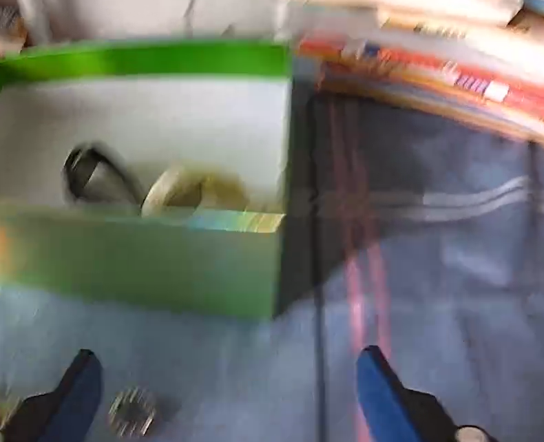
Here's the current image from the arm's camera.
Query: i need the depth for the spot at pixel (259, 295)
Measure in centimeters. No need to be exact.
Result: It's roughly 20 centimeters from the lens.
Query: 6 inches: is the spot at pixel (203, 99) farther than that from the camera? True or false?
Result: true
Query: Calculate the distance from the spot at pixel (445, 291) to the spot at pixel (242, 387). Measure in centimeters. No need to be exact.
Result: I'd say 13 centimeters.
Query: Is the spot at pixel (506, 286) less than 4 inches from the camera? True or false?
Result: false
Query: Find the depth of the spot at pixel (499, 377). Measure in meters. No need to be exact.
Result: I'd estimate 0.19 meters.
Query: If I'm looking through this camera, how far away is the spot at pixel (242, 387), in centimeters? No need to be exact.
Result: Roughly 19 centimeters.
